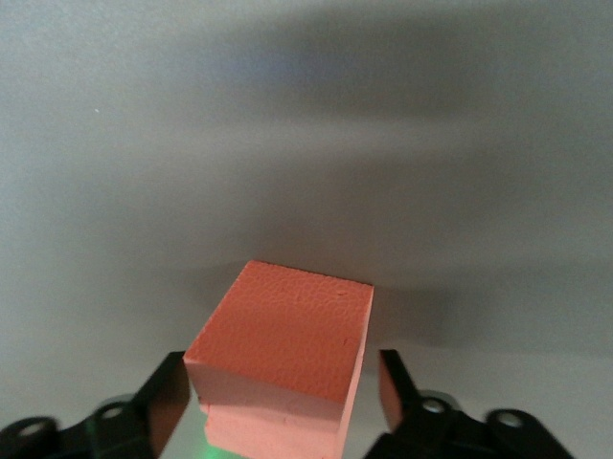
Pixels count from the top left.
Would you say the orange block at pixel (283, 359) is less than 7 centimetres from the gripper's fingertips? -> Yep
